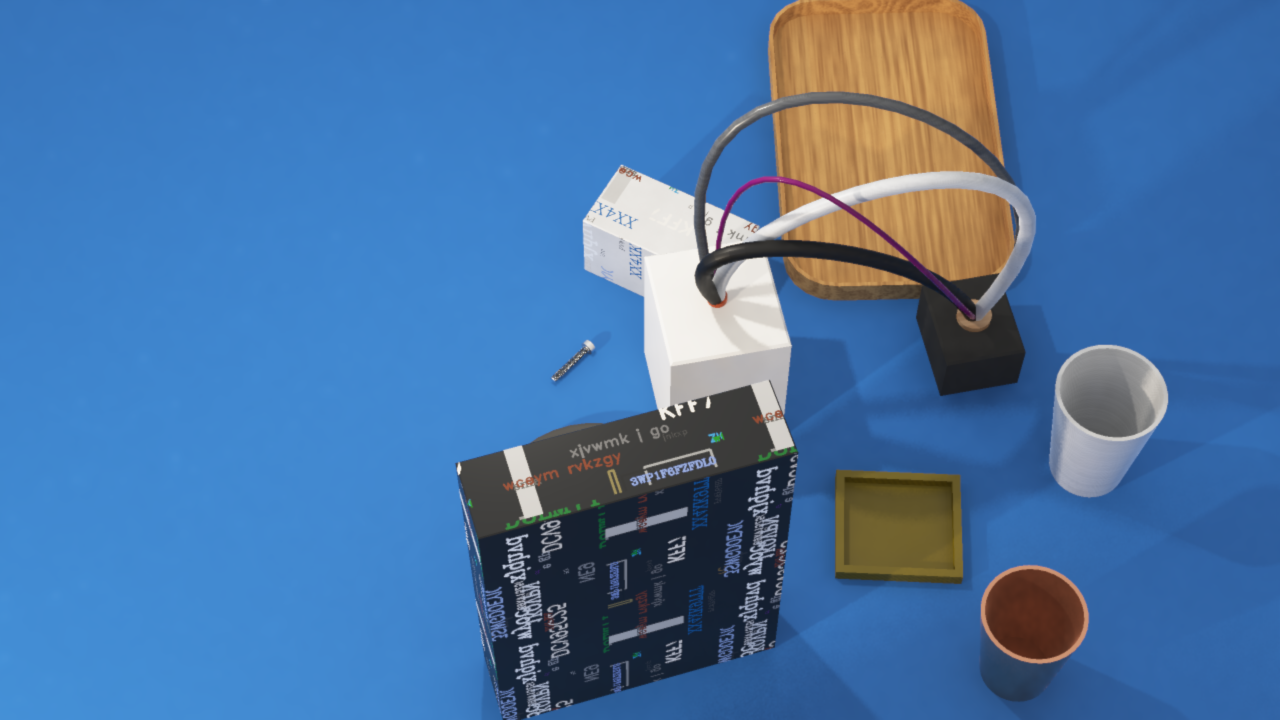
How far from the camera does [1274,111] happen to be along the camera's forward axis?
1943 mm

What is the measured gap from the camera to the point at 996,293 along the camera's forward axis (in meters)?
1.721

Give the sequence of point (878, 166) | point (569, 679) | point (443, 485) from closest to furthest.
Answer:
point (569, 679) < point (443, 485) < point (878, 166)

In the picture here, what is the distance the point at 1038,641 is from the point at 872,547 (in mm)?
144

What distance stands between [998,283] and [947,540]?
0.201m

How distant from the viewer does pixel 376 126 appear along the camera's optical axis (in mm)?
1936

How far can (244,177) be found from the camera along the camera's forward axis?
190.8 cm

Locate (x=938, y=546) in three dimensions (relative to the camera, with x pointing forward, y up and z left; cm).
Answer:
(172.2, -14.3, -22.9)

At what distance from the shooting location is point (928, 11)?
1996 mm

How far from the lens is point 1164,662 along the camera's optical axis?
5.496 feet

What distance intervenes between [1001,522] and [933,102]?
407mm

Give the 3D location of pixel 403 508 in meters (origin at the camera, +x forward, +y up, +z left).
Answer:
(1.743, -0.115, 0.184)

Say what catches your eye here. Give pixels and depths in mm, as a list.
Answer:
- tray [884,144]: 1921 mm

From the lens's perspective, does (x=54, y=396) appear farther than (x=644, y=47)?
No

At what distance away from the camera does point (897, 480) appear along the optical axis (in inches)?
68.69

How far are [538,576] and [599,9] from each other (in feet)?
2.322

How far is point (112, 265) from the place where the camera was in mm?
1861
